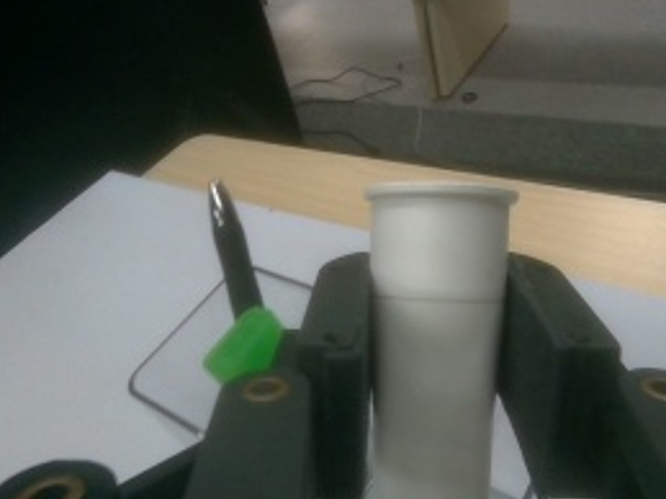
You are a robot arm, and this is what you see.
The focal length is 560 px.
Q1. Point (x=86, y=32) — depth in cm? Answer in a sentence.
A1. I'd say 109.4 centimeters.

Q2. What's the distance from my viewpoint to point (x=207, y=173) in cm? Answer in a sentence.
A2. Its depth is about 52.6 centimeters.

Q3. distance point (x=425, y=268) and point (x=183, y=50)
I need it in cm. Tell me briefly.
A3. Roughly 134.5 centimeters.

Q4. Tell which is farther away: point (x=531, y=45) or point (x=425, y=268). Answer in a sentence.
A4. Point (x=531, y=45) is more distant.

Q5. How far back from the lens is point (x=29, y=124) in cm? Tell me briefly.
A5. Depth: 102.0 centimeters.

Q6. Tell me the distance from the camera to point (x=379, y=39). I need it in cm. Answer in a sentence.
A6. It's about 227.1 centimeters away.

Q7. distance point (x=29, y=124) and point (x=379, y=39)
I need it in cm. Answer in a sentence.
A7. I get 157.4 centimeters.

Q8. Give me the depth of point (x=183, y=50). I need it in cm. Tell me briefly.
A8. Estimated at 129.6 centimeters.

